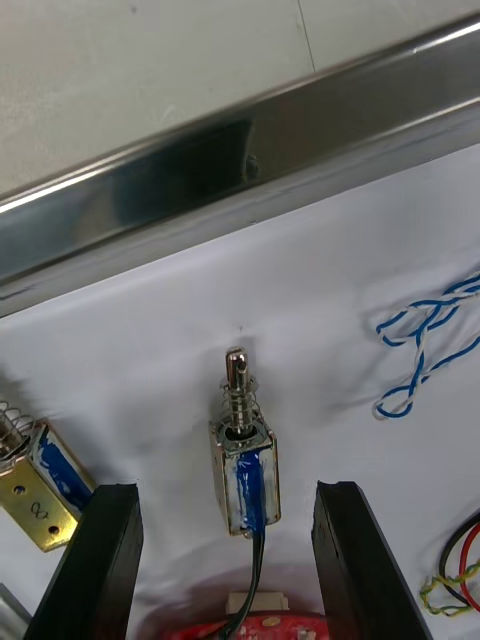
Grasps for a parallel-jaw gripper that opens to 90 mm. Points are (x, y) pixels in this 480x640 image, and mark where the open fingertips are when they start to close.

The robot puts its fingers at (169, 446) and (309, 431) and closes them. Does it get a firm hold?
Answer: Yes

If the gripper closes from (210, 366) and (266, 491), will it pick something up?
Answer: No

